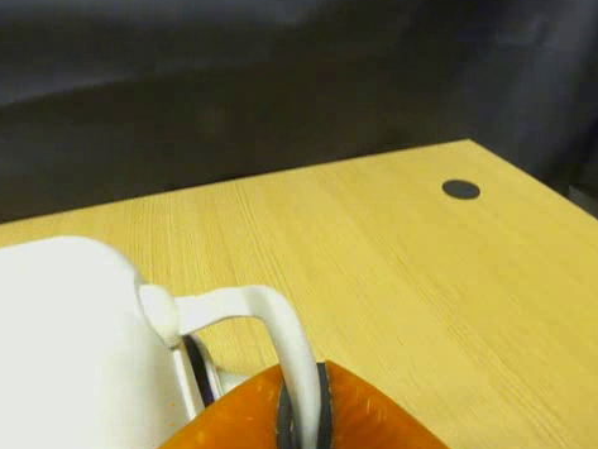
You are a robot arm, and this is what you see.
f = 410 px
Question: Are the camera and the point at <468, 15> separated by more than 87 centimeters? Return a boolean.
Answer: False

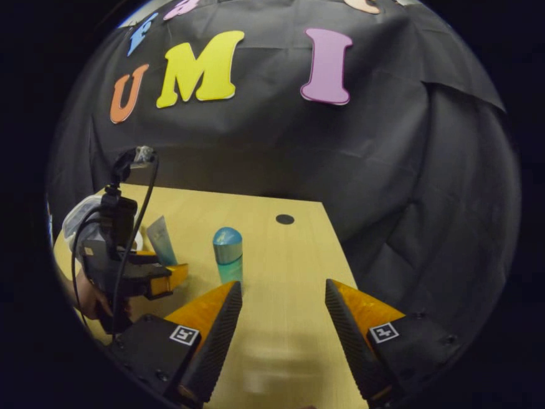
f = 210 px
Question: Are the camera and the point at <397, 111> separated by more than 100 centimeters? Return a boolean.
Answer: False

